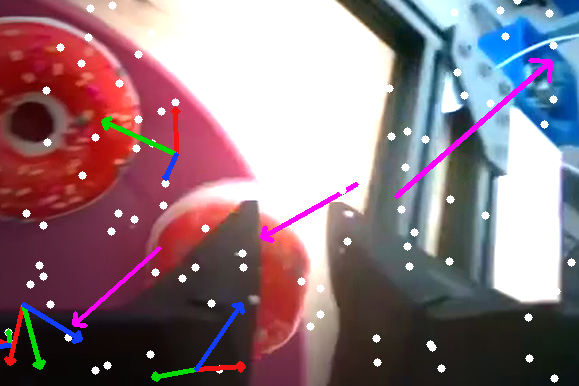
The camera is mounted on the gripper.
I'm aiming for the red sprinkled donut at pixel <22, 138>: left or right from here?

Left

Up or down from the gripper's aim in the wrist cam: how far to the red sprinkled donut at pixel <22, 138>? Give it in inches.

Up: 0.9 in

